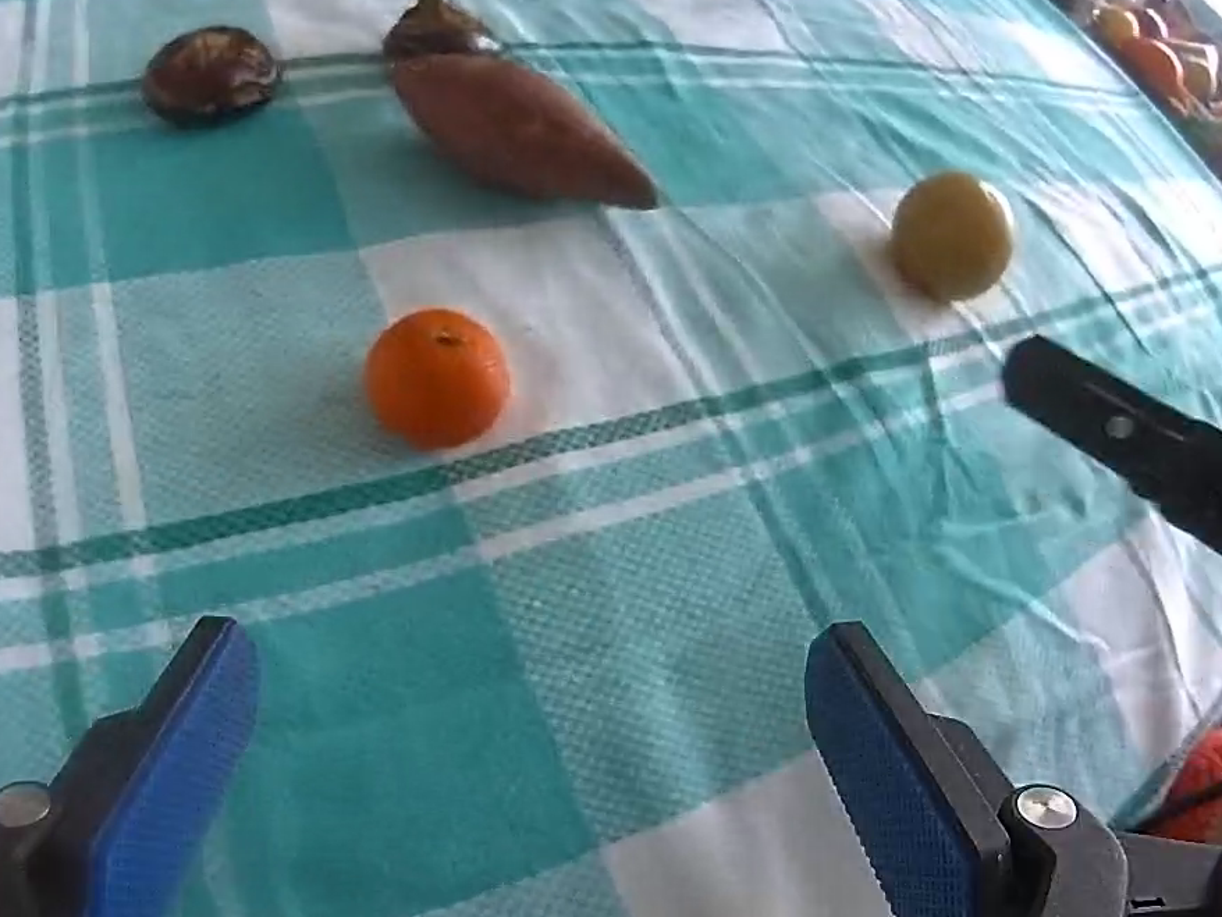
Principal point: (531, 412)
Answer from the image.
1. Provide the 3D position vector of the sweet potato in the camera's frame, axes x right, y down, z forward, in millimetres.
(-3, -84, 255)
